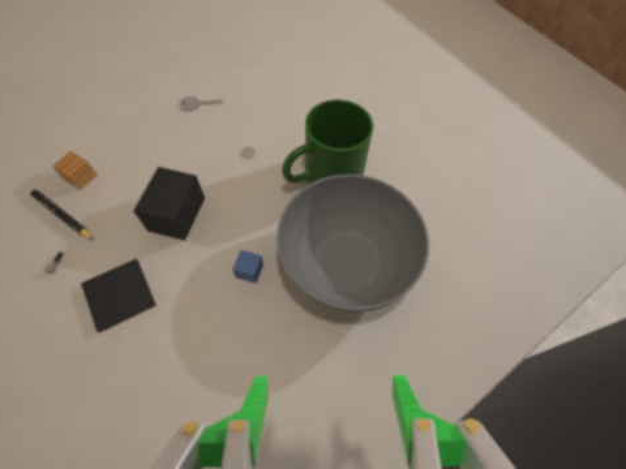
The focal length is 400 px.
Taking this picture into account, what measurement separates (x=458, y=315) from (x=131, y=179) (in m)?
0.424

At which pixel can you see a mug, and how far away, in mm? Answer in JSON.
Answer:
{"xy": [335, 133], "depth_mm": 509}

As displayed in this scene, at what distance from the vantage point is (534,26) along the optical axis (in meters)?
0.669

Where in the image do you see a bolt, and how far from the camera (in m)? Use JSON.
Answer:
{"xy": [54, 263], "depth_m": 0.445}

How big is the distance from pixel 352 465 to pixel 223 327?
18.2 centimetres

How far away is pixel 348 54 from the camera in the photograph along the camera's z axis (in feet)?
2.063

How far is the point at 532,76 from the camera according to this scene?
0.615 m

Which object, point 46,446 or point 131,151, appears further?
point 131,151

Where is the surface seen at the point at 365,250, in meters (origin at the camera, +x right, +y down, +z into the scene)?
(0.062, 0.019, 0.462)

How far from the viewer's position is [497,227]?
19.09 inches

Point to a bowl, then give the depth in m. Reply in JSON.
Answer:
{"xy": [352, 242], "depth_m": 0.467}

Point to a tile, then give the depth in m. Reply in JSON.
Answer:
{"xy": [118, 295], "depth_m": 0.430}

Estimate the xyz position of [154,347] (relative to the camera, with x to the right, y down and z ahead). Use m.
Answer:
(-0.160, 0.115, 0.411)

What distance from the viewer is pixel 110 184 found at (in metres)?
0.504

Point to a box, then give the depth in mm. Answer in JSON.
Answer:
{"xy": [170, 203], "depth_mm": 436}

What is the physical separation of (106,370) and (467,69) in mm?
632

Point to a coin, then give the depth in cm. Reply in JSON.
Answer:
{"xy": [248, 153], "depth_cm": 52.9}

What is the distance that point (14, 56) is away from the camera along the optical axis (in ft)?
1.994

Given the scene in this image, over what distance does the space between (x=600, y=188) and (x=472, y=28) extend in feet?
1.128

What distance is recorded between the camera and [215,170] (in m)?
0.517

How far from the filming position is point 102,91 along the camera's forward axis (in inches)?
22.76

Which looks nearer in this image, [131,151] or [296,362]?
[296,362]
